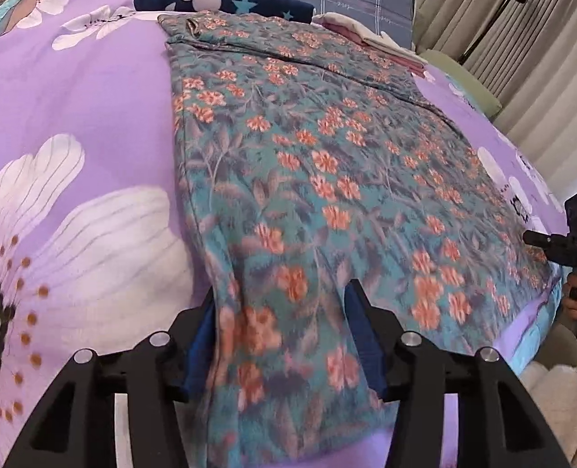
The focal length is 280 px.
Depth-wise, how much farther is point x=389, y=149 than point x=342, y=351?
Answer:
About 130 mm.
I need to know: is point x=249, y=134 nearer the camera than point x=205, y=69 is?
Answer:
Yes.
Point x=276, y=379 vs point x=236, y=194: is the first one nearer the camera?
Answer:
Yes.
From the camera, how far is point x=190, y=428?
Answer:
About 83 mm.
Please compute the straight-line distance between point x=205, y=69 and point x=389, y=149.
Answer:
About 185 mm.
